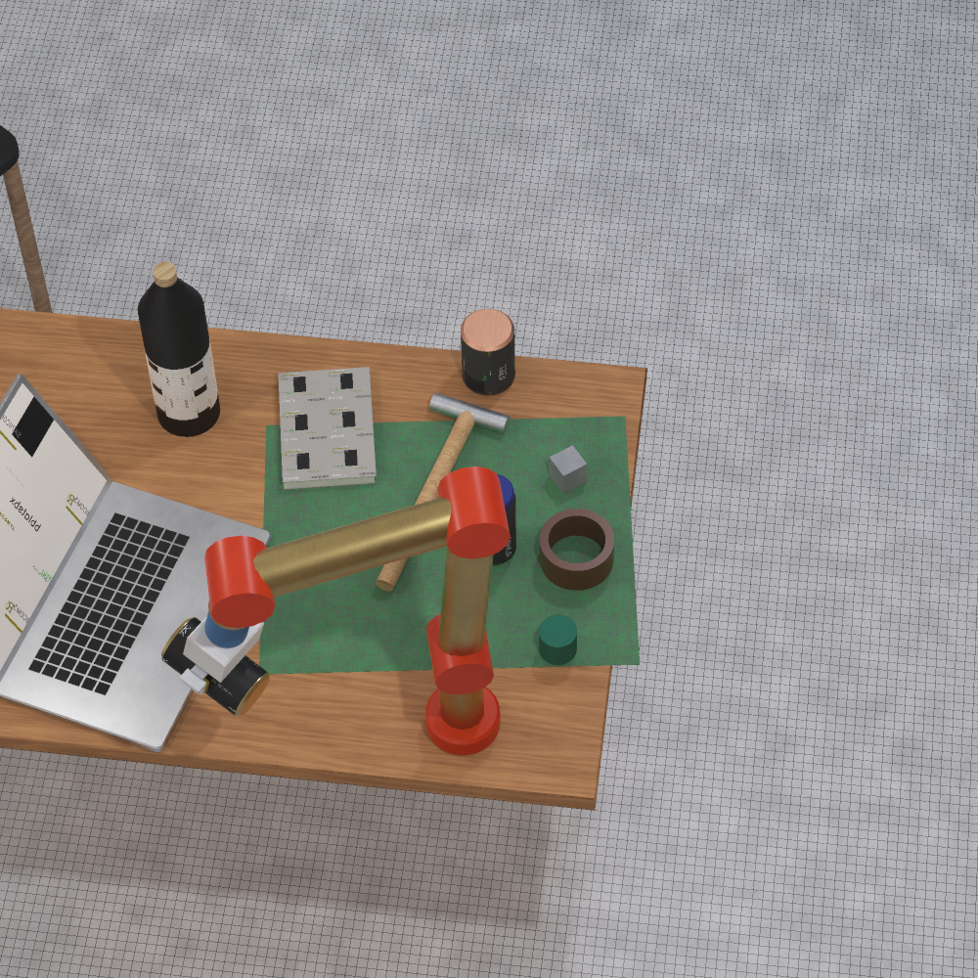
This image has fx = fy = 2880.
- the book at pixel x=327, y=428 camera depth (metres): 4.0
- the block at pixel x=567, y=469 camera depth (metres): 3.9
- pixel x=94, y=366 camera depth (metres): 4.0
- the hammer at pixel x=447, y=458 camera depth (metres): 3.9
- the bottle at pixel x=178, y=354 camera depth (metres): 3.8
- pixel x=932, y=724 camera depth (metres): 4.5
- farther item, pixel x=0, y=569 vs pixel x=831, y=59: pixel x=831, y=59
- pixel x=319, y=558 depth (from camera) (metres): 3.3
